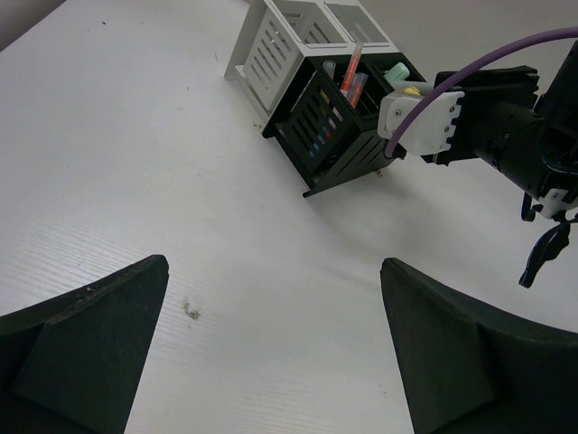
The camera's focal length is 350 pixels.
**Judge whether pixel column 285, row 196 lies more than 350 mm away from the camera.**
Yes.

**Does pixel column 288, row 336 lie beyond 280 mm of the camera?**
Yes.

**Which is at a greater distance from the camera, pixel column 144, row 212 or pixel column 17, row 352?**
Farther: pixel column 144, row 212

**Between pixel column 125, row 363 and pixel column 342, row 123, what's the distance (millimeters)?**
It comes to 324 mm.

